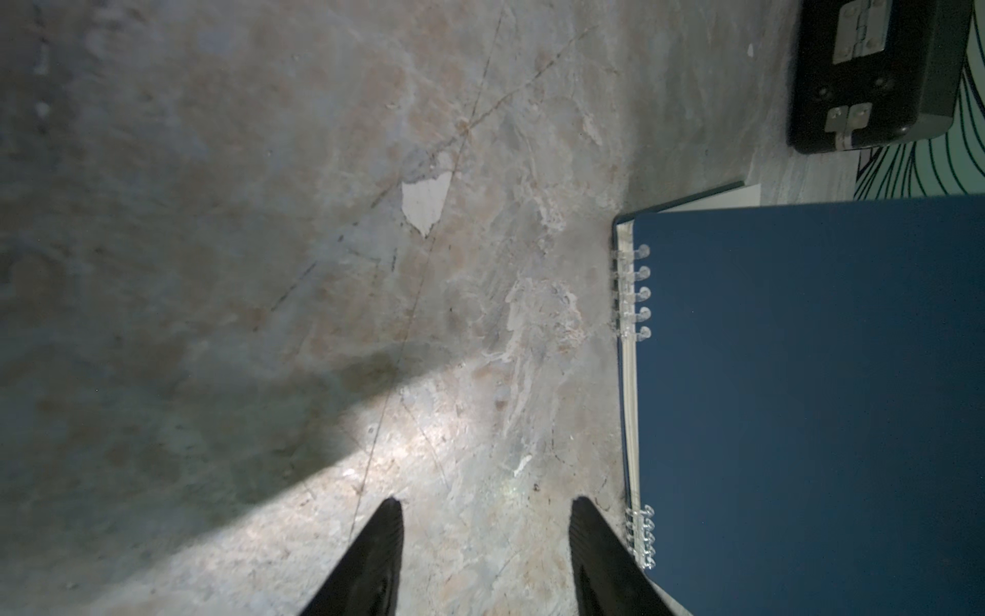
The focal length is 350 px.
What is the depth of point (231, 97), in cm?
8.2
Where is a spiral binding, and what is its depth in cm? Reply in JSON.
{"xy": [631, 288], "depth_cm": 17.2}
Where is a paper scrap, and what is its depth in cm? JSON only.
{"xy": [423, 206], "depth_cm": 11.2}
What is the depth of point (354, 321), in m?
0.105
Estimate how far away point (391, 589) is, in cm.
8.4
